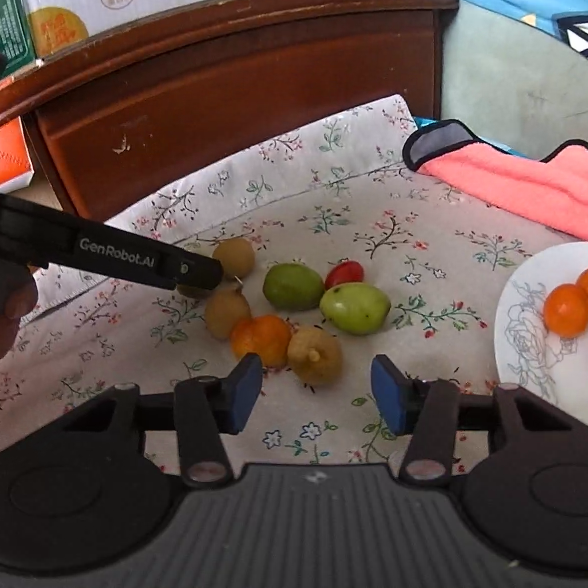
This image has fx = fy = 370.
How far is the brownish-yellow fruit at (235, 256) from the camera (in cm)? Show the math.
Physical size ≈ 2.8 cm
Opposite edges: (225, 240), (247, 274)
Size in the image = √((247 − 225)² + (274 − 240)²) = 40 px
Depth = focal length × physical size ÷ size in the image = 370 × 2.8 ÷ 40 = 25.9 cm
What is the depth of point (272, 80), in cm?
31.6
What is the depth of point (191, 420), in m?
0.07
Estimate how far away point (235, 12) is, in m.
0.24
